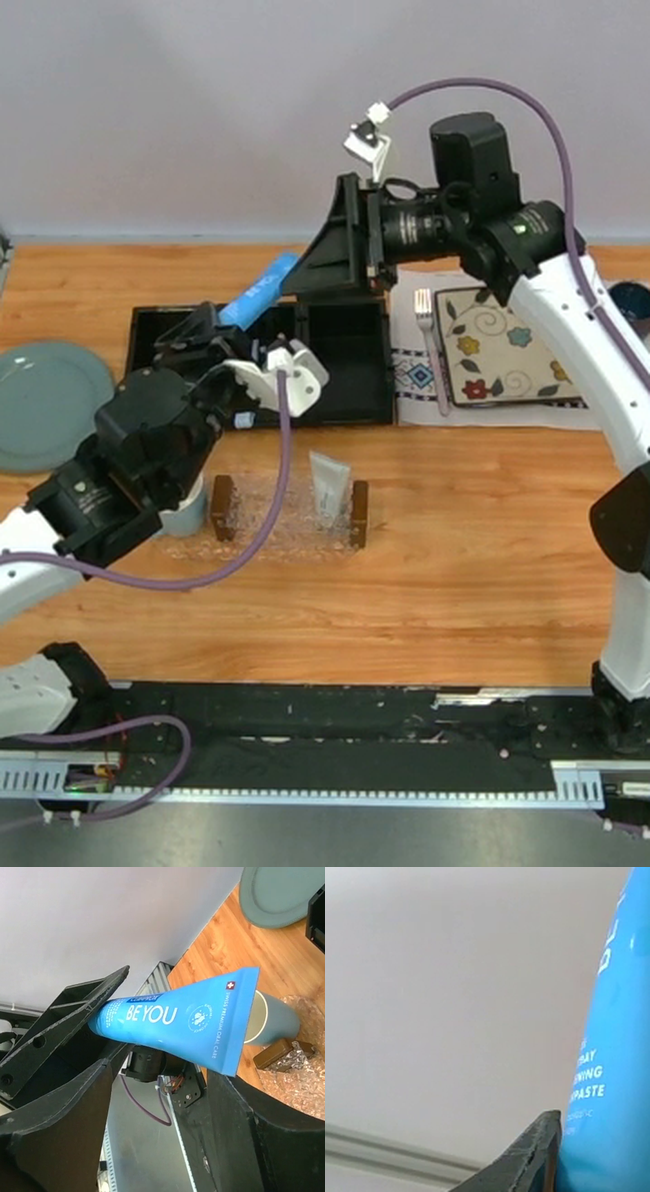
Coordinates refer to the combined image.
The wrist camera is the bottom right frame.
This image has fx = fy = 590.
point x=556, y=989 vs point x=502, y=1133, which is further away point x=502, y=1133
i need the depth for point x=538, y=998
In cm, please. Leave out the unit. 64.9
Could you estimate how far point x=394, y=905 is from the camera (cm)? Leave out the unit. 60.0
So how far away from us is point x=417, y=1082 in this picture (cm)? Leave out the unit. 71.1
Tell me the distance from the viewpoint to point x=598, y=952. In cm, please. Leave out the unit. 61.9
